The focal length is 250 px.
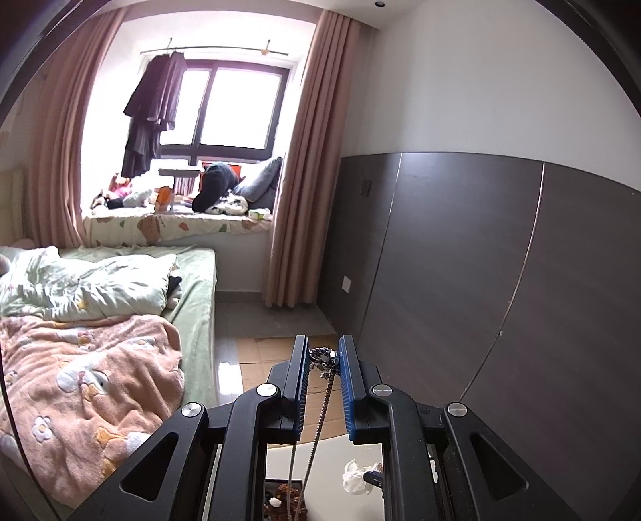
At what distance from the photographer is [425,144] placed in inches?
36.16

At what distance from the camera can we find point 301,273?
177.2cm

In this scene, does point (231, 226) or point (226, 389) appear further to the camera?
point (231, 226)

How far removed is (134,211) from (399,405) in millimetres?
2052

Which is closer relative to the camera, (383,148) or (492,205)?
(492,205)

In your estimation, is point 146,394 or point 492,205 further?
point 492,205

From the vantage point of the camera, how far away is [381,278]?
122.9 centimetres

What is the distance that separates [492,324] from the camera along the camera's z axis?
64.5 centimetres

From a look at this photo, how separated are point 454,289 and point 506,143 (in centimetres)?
56.4

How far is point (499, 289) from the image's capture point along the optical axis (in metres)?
0.631

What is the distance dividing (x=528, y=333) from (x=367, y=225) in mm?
1014

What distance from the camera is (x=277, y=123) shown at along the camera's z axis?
2.228 meters

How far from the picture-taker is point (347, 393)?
3.12 inches

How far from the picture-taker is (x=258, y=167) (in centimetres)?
186.3

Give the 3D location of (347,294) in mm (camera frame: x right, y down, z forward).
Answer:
(159, 101, 1561)

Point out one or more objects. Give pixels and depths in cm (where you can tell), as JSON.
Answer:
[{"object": "black jewelry box", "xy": [280, 502]}, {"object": "pink blanket", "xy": [80, 381]}, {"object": "silver chain necklace", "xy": [326, 399]}, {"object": "dark panelled wall", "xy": [481, 281], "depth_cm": 69.8}]

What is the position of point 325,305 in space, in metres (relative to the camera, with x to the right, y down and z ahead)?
(0.020, 0.200, 1.873)

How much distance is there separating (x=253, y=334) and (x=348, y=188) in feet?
3.715
